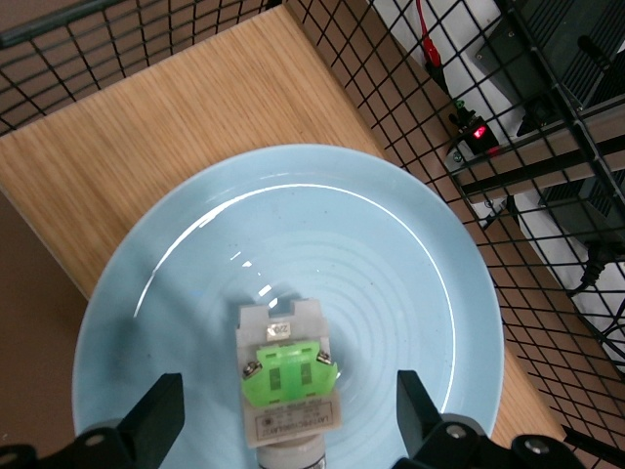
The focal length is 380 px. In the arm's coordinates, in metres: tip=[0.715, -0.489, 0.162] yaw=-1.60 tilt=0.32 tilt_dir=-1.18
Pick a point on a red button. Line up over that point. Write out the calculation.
Red button: pixel (285, 385)
Spot straight below the gripper: (291, 381)
Offset right in the image ≈ -0.008 m
Offset up in the image ≈ 0.006 m
Image right, in the arm's axes = (cos(yaw), sin(yaw)) = (cos(-1.60), sin(-1.60)) = (-0.029, -1.000)
Image up, in the arm's axes = (-sin(yaw), cos(yaw)) = (1.000, -0.029)
Move = offset right × image right + offset up × image up = -0.008 × (-0.029, -1.000) + 0.006 × (1.000, -0.029) = (0.006, 0.008) m
New position = tip + move = (0.715, -0.489) + (0.006, 0.008) = (0.721, -0.481) m
Length of the move = √(0.006² + 0.008²) = 0.010 m
Already lined up (within 0.02 m)? 0.010 < 0.02, so yes
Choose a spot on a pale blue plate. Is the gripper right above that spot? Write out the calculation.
Pale blue plate: pixel (420, 292)
Spot straight below the gripper: (291, 381)
Offset right in the image ≈ 0.069 m
Offset up in the image ≈ 0.035 m
Image right, in the arm's axes = (cos(yaw), sin(yaw)) = (cos(-1.60), sin(-1.60)) = (-0.029, -1.000)
Image up, in the arm's axes = (-sin(yaw), cos(yaw)) = (1.000, -0.029)
Move = offset right × image right + offset up × image up = 0.069 × (-0.029, -1.000) + 0.035 × (1.000, -0.029) = (0.033, -0.070) m
New position = tip + move = (0.715, -0.489) + (0.033, -0.070) = (0.748, -0.559) m
Length of the move = √(0.033² + (-0.070)²) = 0.077 m
Lined up (within 0.02 m)? 0.077 ≥ 0.02, so no
